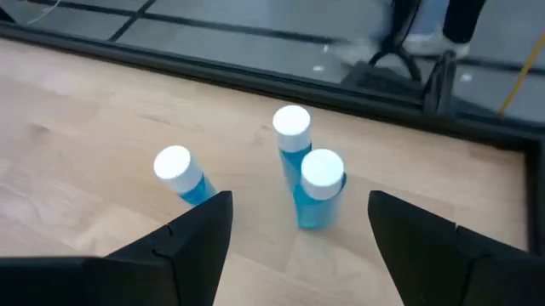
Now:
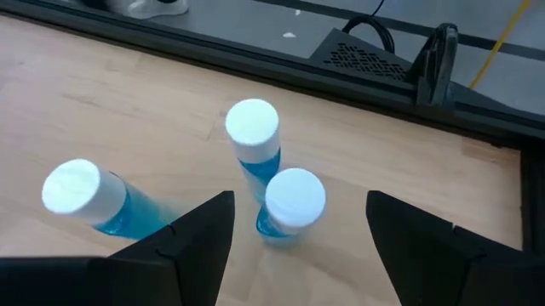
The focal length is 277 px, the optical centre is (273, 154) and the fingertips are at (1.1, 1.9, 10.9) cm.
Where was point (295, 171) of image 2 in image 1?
[321, 151]
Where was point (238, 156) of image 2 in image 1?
[280, 147]
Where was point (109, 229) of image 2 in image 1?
[187, 197]
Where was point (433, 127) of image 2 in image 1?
[443, 135]
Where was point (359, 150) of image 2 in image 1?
[380, 155]
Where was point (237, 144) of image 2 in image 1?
[280, 135]
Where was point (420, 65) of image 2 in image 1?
[428, 85]
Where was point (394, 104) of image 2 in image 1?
[407, 117]
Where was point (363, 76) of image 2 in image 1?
[379, 94]
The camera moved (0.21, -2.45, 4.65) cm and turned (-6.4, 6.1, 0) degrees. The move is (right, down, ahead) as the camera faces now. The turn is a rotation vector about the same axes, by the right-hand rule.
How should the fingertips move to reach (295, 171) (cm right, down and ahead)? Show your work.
In image 1: (321, 151)
Lens distortion: small
Corrected for the turn = (321, 151) rotated by (6.4, -6.1, 0) degrees = (291, 120)
Parallax in y = 120 − 171 = -51 px
Pixels from centre = 120 − 154 = -34 px
Depth = (focal length × move down − pixels from centre × move ahead) / parallax = (277 × (-2.45) − (-34) × 4.65) / (-51) = (-678.65 − (-158.1)) / (-51) = -520.55 / (-51) = 10.2 cm
Right of the camera = (x − centre x) × depth / focal length = (295 − 273) × 10.2 / 277 = 0.8 cm
Down from the camera = (y − centre y) × depth / focal length = (171 − 154) × 10.2 / 277 = 0.6 cm
From the fingertips = (right, down, depth) − fingertips = (0.8, 0.6, 10.2) − (1.1, 1.9, 10.9) = (-0.3, -1.3, -0.7) cm
Between the fingers? maybe
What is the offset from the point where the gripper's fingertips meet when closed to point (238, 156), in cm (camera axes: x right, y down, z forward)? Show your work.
In image 1: (280, 147)
Lens distortion: small
Corrected for the turn = (280, 147) rotated by (6.4, -6.1, 0) degrees = (250, 116)
Parallax in y = 116 − 156 = -40 px
Pixels from centre = 116 − 154 = -38 px
Depth = (focal length × move down − pixels from centre × move ahead) / parallax = (277 × (-2.45) − (-38) × 4.65) / (-40) = (-678.65 − (-176.7)) / (-40) = -501.95 / (-40) = 12.5 cm
Right of the camera = (x − centre x) × depth / focal length = (238 − 273) × 12.5 / 277 = -1.6 cm
Down from the camera = (y − centre y) × depth / focal length = (156 − 154) × 12.5 / 277 = 0.1 cm
From the fingertips = (right, down, depth) − fingertips = (-1.6, 0.1, 12.5) − (1.1, 1.9, 10.9) = (-2.7, -1.8, 1.6) cm
Between the fingers? no
